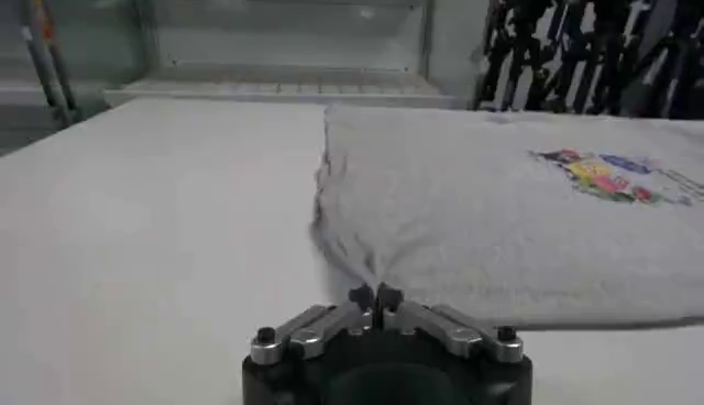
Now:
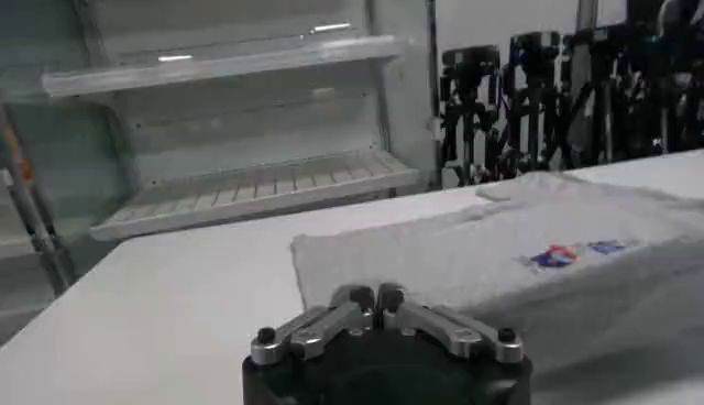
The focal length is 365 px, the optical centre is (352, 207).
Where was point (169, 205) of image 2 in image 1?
[188, 85]
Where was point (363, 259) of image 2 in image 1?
[383, 154]
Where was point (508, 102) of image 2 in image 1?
[568, 44]
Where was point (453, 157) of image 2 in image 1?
[491, 97]
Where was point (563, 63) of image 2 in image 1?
[641, 12]
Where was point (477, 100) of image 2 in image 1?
[534, 35]
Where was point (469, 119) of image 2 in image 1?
[519, 54]
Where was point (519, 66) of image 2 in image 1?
[591, 4]
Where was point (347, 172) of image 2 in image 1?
[376, 86]
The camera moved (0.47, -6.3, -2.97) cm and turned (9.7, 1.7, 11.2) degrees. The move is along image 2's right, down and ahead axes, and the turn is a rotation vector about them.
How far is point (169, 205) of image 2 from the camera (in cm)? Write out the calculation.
In image 1: (188, 85)
Lens distortion: small
Without the rotation = (188, 85) rotated by (-9.7, -1.7, -11.2) degrees = (166, 183)
Parallax in y = 183 - 205 = -22 px
Pixels from centre = 183 - 207 = -24 px
Depth = (focal length × move down - pixels from centre × move ahead) / parallax = (365 × (-6.3) - (-24) × (-2.97)) / (-22) = (-2299.5 - 71.28) / (-22) = -2370.78 / (-22) = 107.8 cm
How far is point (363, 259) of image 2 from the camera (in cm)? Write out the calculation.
In image 1: (383, 154)
Lens distortion: small
Without the rotation = (383, 154) rotated by (-9.7, -1.7, -11.2) degrees = (367, 212)
Parallax in y = 212 - 259 = -47 px
Pixels from centre = 212 - 207 = 5 px
Depth = (focal length × move down - pixels from centre × move ahead) / parallax = (365 × (-6.3) - 5 × (-2.97)) / (-47) = (-2299.5 - (-14.85)) / (-47) = -2284.65 / (-47) = 48.6 cm
